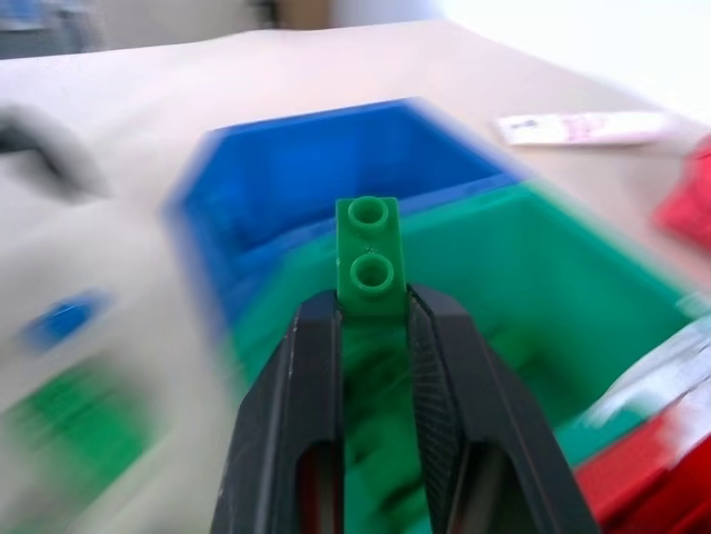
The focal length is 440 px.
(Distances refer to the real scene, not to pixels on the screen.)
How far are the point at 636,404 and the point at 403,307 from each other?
0.099 m

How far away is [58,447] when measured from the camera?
7.19 inches

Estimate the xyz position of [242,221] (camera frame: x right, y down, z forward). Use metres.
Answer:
(-0.069, -0.028, 0.284)

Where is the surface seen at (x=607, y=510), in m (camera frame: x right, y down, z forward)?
(0.073, 0.069, 0.122)

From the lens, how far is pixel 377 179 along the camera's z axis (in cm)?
32.8

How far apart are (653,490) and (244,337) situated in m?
0.153

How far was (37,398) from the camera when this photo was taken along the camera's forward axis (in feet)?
0.630

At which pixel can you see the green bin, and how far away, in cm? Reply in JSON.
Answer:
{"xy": [534, 239], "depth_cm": 23.0}

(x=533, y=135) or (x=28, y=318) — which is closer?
(x=28, y=318)

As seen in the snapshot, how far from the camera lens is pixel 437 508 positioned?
0.067 m

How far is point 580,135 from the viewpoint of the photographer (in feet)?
1.472

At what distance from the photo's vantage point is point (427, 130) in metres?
0.297

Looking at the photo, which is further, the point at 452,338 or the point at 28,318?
the point at 28,318

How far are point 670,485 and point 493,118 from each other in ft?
1.386

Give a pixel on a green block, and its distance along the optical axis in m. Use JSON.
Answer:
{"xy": [367, 257], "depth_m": 0.098}

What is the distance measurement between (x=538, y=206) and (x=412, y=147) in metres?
0.115

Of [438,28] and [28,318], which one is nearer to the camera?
[28,318]

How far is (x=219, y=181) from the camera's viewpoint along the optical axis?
26.6cm

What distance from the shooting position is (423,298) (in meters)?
0.084
